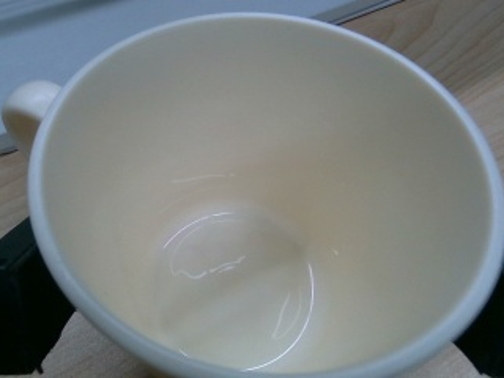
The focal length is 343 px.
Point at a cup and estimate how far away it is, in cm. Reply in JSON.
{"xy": [267, 195], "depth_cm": 12.5}
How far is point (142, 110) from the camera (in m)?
0.09
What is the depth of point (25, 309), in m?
0.07
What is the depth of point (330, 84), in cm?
9.1
